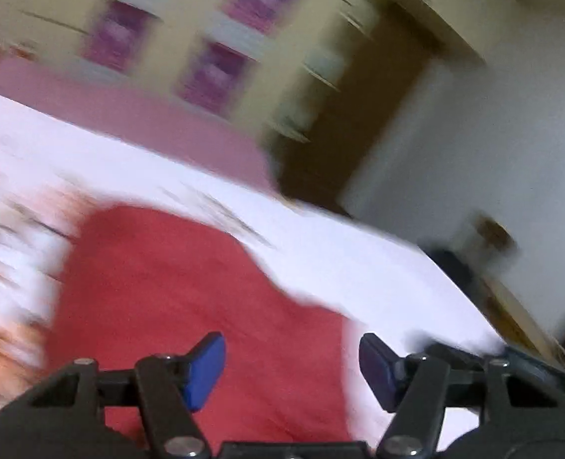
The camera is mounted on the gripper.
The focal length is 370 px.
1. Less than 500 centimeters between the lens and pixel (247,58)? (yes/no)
yes
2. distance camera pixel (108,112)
148.4 centimeters
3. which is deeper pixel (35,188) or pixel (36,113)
pixel (36,113)
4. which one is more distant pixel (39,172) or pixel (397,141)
pixel (397,141)
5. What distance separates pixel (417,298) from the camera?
71.8 centimeters
